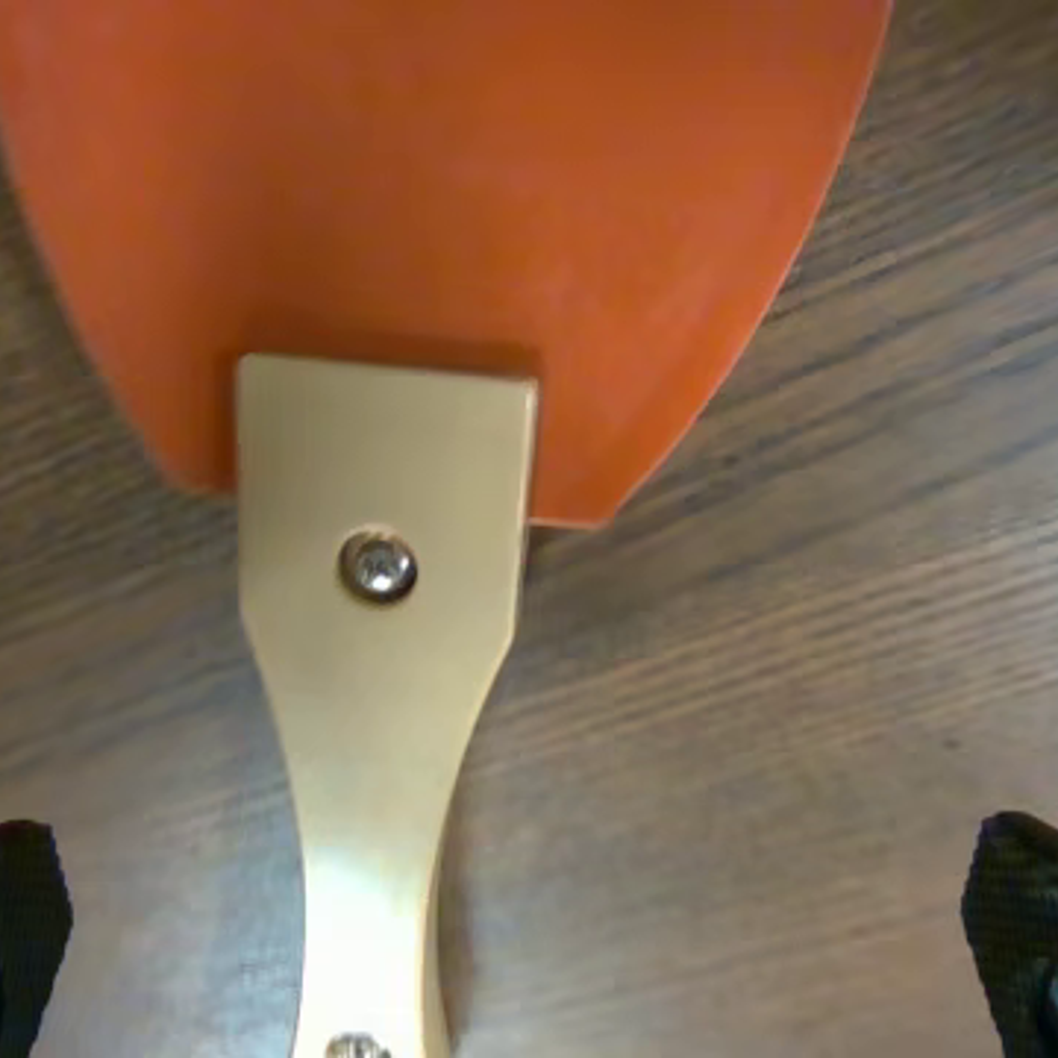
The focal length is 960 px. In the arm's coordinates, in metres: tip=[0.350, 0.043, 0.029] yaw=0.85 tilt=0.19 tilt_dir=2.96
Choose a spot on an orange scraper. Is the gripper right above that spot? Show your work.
Orange scraper: at (418, 218)
Where the gripper would land: (543, 690)
Error right in the image ≈ -0.014 m
Error up in the image ≈ 0.063 m
Image right, in the arm's axes = (cos(yaw), sin(yaw)) = (cos(0.85), sin(0.85)) = (0.660, 0.751)
Image up, in the arm's axes = (-sin(yaw), cos(yaw)) = (-0.751, 0.660)
Move = error right × image right + error up × image up = -0.014 × (0.660, 0.751) + 0.063 × (-0.751, 0.660) = (-0.057, 0.031) m
Target = tip + move = (0.350, 0.043) + (-0.057, 0.031) = (0.293, 0.074) m
Distance to move = √((-0.057)² + 0.031²) = 0.065 m
Lined up (within 0.02 m)? 0.065 ≥ 0.02, so no
